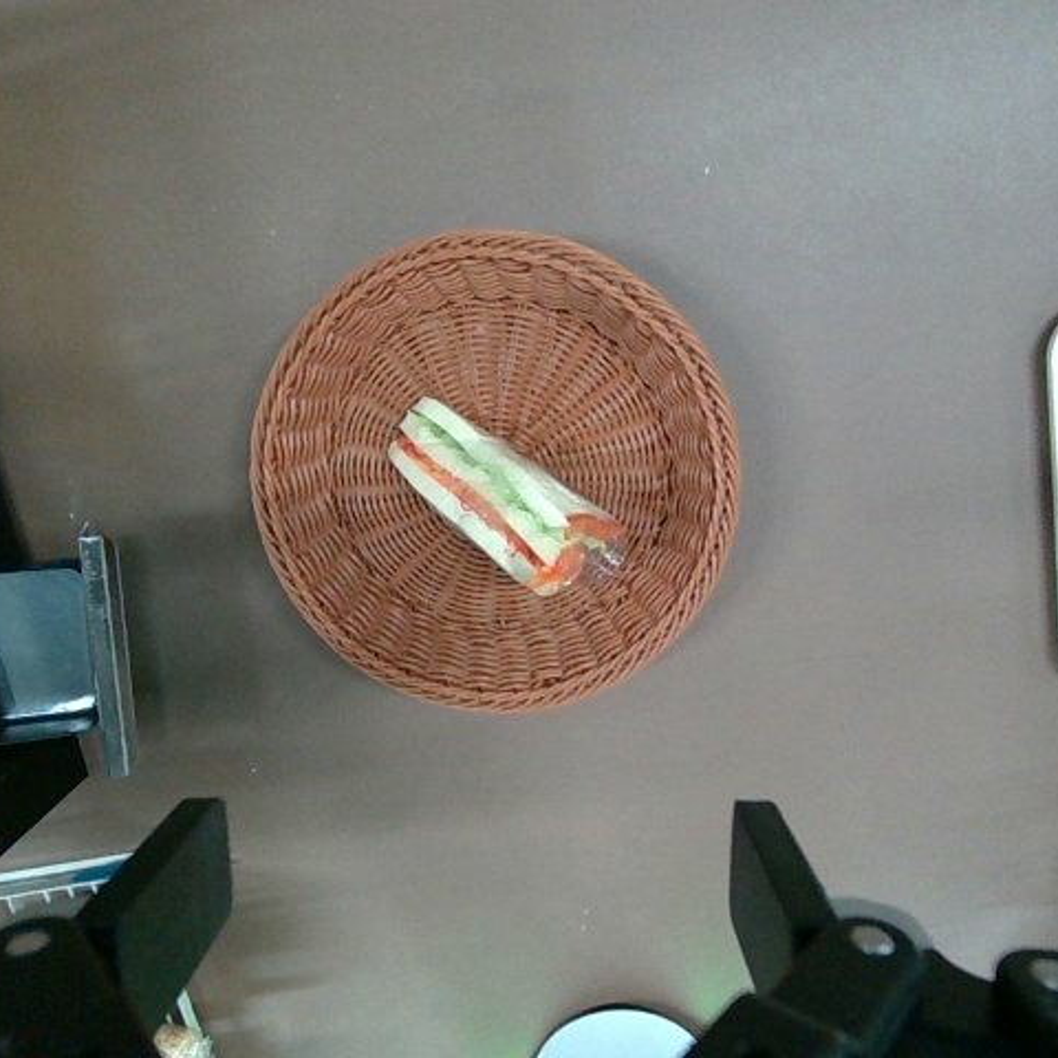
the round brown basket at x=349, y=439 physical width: 29.1 cm
